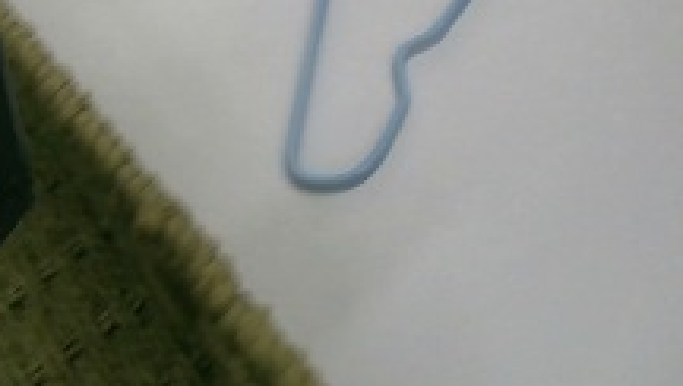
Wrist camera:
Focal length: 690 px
Query: From the camera, how far is the spot at pixel 475,324, in cm? A rough figure will do. Answer in a sentence.
Result: The spot at pixel 475,324 sits 23 cm from the camera.
Query: Depth reading at the spot at pixel 52,159, in cm? A rough figure will do. Answer in a sentence.
Result: The spot at pixel 52,159 has a depth from the camera of 24 cm.
Query: How far from the camera would you say the spot at pixel 409,99 is, in cm? A rough figure will do. Answer in a sentence.
Result: The spot at pixel 409,99 sits 26 cm from the camera.
Query: Checking: how far is the spot at pixel 52,159 from the spot at pixel 554,362, in cm? A rough figure will do. Answer in a sentence.
Result: The spot at pixel 52,159 and the spot at pixel 554,362 are 18 cm apart.
Query: In this picture, how far from the camera is the spot at pixel 580,52, in cm? A rough figure will do. Answer in a sentence.
Result: Measured from the camera, the spot at pixel 580,52 is 28 cm away.
Query: please estimate depth for the spot at pixel 320,105
(in cm) A rough figure will do. Answer in a sentence.
Result: Measured from the camera, the spot at pixel 320,105 is 26 cm away.
Query: Measure the spot at pixel 580,52 to the spot at pixel 475,324, straight line. (in cm) A rough figure will do. Answer in a sentence.
Result: Measured point to point, the spot at pixel 580,52 and the spot at pixel 475,324 are 13 cm apart.
